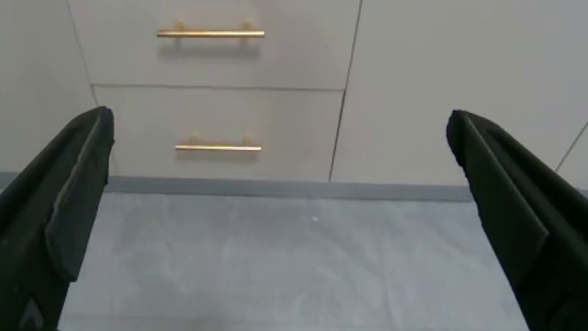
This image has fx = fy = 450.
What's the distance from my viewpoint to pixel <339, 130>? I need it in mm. Estimated at 770 mm.
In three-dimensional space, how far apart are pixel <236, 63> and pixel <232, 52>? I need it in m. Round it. Looks like 0.02 m.
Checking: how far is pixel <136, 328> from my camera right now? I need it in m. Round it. I'd say 0.77 m.
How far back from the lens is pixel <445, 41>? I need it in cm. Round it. 64 cm or so.
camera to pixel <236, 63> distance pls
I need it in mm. 667 mm, roughly.
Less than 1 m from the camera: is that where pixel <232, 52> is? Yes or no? yes
